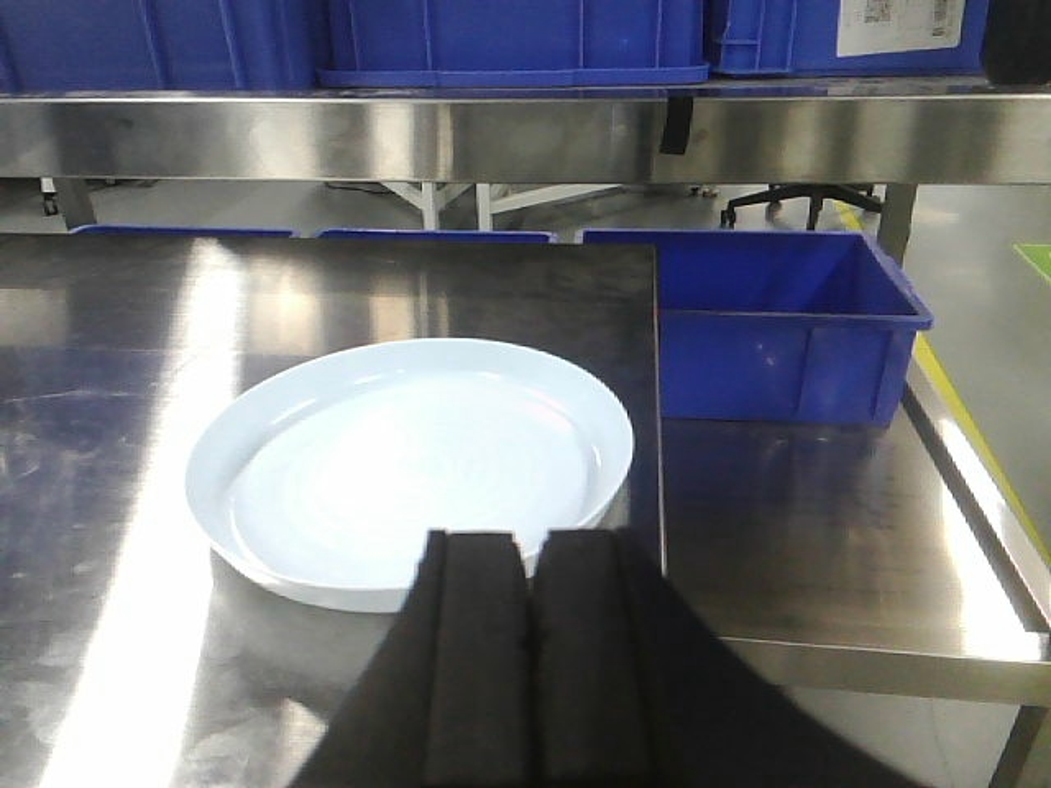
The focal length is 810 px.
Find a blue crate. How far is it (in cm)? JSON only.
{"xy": [785, 327], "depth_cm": 102.2}
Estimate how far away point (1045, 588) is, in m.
0.797
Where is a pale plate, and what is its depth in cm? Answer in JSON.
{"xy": [370, 447], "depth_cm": 36.9}
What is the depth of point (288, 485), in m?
0.345
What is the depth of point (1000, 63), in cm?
62.3
